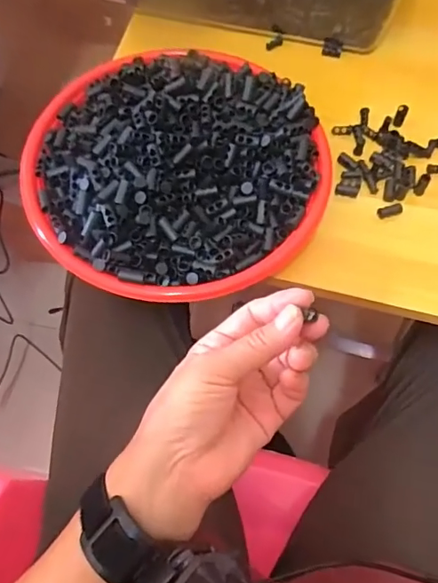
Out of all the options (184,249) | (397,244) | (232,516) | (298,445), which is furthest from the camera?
(298,445)

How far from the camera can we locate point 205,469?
26.2 cm

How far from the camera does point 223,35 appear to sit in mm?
501

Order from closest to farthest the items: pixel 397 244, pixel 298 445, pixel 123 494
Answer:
pixel 123 494, pixel 397 244, pixel 298 445

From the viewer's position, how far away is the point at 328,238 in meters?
0.412

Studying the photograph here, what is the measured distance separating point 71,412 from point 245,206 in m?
0.226

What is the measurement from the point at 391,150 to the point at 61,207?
277 mm

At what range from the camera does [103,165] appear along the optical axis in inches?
15.09

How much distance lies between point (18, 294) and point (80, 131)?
2.045 ft

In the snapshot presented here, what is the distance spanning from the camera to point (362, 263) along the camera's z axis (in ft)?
1.327

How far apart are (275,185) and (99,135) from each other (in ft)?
0.468

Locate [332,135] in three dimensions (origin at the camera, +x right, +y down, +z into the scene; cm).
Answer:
(9.9, -13.6, 44.9)

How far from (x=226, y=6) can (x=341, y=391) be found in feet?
2.003

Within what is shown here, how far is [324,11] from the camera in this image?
46.0cm

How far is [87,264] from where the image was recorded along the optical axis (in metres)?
0.359

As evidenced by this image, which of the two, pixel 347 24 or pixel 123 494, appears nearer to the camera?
pixel 123 494

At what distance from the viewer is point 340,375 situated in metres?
0.861

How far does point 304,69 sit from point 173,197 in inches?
8.16

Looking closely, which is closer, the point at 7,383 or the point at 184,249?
the point at 184,249

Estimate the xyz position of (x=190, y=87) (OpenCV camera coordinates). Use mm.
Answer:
(-23, -160, 401)

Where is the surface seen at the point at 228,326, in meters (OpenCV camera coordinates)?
(0.006, 0.022, 0.311)

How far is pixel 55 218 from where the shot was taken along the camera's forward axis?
0.382m

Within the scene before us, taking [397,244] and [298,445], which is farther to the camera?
[298,445]
